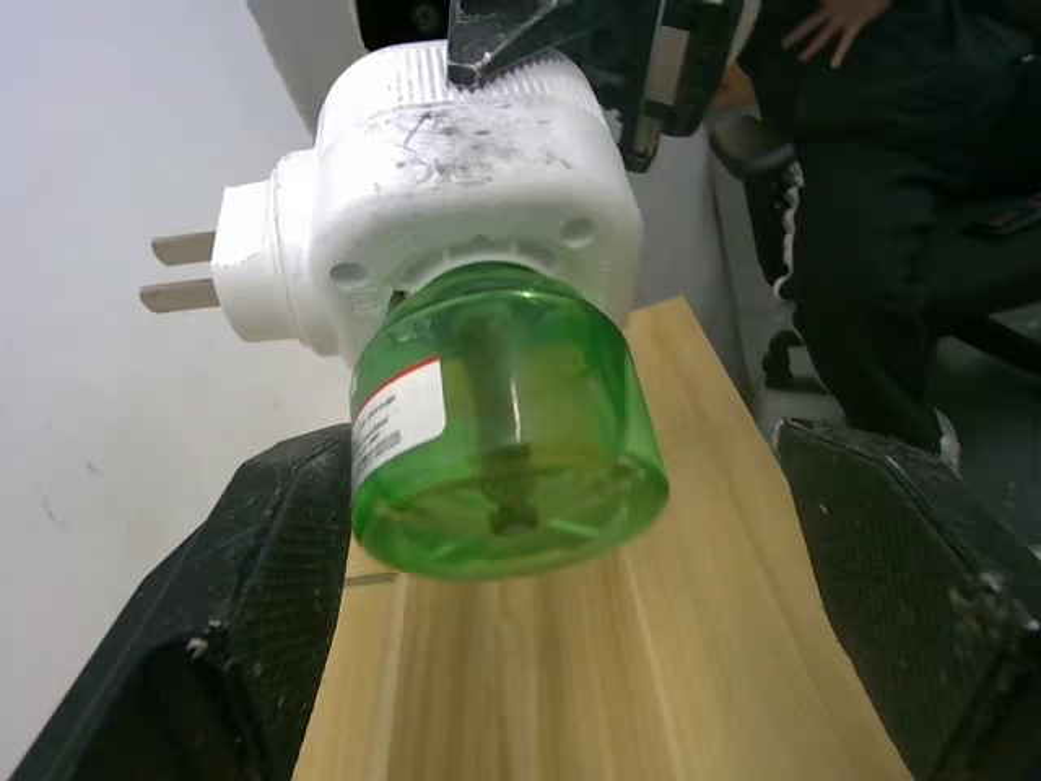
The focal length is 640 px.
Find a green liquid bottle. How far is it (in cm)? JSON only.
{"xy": [508, 459], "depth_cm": 7.7}
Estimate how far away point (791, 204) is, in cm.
88.1
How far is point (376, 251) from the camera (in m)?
0.09
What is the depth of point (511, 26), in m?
0.10
